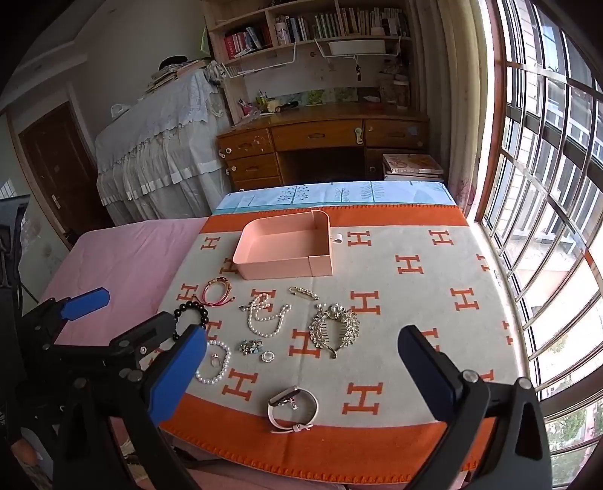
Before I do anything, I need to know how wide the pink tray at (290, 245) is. about 18.5 cm
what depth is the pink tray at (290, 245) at about 46.8 cm
